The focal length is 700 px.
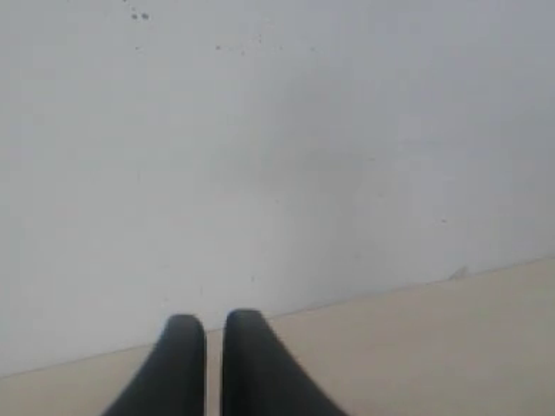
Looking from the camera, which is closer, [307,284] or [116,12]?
[116,12]

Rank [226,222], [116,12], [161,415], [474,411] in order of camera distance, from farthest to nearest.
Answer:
1. [226,222]
2. [116,12]
3. [474,411]
4. [161,415]

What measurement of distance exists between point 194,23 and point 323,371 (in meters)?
0.32

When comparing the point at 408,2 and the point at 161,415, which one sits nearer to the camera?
the point at 161,415

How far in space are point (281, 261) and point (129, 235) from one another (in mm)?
153

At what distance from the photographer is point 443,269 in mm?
744

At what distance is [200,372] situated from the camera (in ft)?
0.31

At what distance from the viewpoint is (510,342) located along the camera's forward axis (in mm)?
610

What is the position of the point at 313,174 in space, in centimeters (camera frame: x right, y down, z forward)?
(3.4, -3.2, 67.8)

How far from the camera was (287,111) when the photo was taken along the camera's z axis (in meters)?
0.65

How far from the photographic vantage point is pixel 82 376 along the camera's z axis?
2.098 ft

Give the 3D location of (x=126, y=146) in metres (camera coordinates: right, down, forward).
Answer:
(-0.137, -0.056, 0.626)

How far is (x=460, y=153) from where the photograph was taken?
0.71 meters

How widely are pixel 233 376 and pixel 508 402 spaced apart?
0.48 meters

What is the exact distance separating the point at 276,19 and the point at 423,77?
0.15 meters

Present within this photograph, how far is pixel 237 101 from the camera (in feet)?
2.10

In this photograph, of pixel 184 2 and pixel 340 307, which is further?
pixel 340 307

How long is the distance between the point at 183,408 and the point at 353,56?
1.965 ft

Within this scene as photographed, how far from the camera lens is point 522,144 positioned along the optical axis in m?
0.72

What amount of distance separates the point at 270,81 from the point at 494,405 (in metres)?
0.33

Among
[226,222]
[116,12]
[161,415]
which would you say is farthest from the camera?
[226,222]

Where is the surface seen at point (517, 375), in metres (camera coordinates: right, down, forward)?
(0.182, 0.128, 0.561)

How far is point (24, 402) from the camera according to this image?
0.61m
